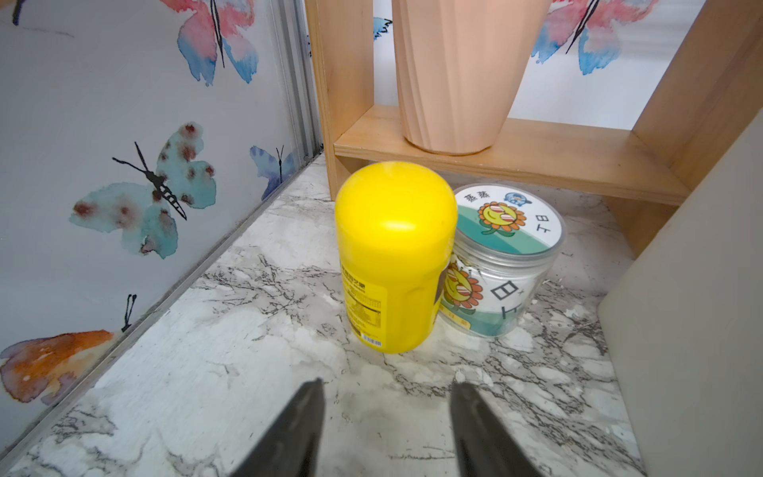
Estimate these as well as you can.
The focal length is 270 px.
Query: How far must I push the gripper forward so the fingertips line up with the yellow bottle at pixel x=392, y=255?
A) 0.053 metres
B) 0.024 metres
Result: A
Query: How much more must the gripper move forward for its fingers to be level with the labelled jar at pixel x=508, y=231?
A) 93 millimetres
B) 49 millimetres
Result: A
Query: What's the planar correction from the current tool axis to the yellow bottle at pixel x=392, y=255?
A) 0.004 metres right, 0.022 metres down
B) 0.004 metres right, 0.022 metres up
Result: B
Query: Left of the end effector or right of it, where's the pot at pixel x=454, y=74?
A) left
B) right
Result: B
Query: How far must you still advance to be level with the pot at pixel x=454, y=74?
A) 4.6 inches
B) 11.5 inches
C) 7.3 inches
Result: C
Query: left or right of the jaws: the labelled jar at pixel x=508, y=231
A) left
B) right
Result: B
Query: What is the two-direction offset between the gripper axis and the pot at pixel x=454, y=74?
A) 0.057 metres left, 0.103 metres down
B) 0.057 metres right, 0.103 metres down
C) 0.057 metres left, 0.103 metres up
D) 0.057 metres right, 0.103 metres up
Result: D
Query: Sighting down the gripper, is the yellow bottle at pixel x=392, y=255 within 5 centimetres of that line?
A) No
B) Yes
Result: B
